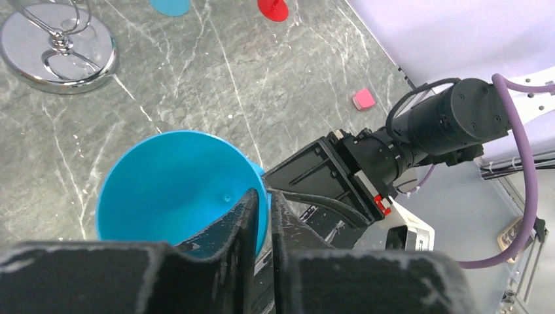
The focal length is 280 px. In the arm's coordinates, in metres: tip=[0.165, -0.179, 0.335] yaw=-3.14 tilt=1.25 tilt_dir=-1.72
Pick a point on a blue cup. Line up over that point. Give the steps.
Blue cup: pixel (182, 176)
Spot straight below the gripper: (183, 231)
Error right in the image ≈ -0.038 m
Error up in the image ≈ 0.017 m
Image right, in the arm's axes = (cos(yaw), sin(yaw)) = (cos(-3.14), sin(-3.14)) = (-1.000, -0.002)
Image up, in the arm's axes = (-sin(yaw), cos(yaw)) = (0.002, -1.000)
Move = error right × image right + error up × image up = -0.038 × (-1.000, -0.002) + 0.017 × (0.002, -1.000) = (0.038, -0.017) m
Goal = tip + move = (0.165, -0.179) + (0.038, -0.017) = (0.203, -0.196) m
Distance to move = √(0.038² + (-0.017)²) = 0.042 m
Lined up before the move (within 0.02 m)? 0.042 ≥ 0.02, so no
